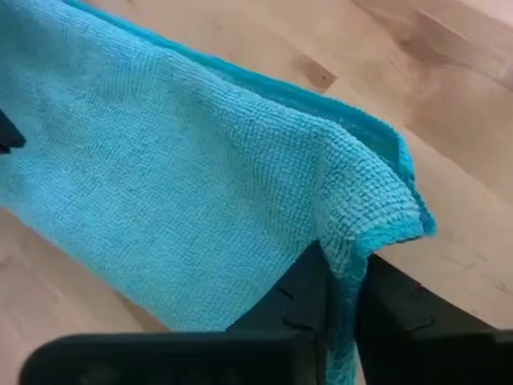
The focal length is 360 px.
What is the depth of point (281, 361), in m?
0.034
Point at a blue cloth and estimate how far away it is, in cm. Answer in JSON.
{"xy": [193, 167], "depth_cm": 13.8}
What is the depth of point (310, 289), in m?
0.073
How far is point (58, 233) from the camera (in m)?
0.146
